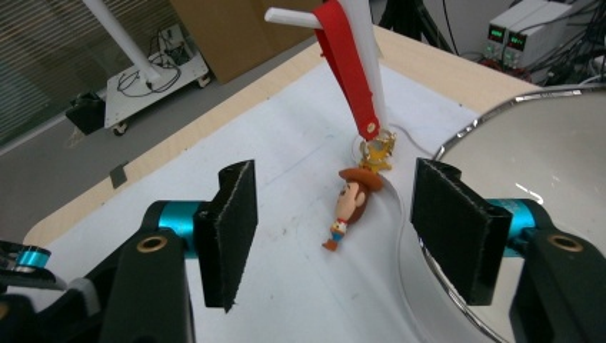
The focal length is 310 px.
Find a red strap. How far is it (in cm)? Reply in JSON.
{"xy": [335, 37], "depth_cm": 19.1}
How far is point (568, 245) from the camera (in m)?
0.07
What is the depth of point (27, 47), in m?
1.85
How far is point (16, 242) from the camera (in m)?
1.41
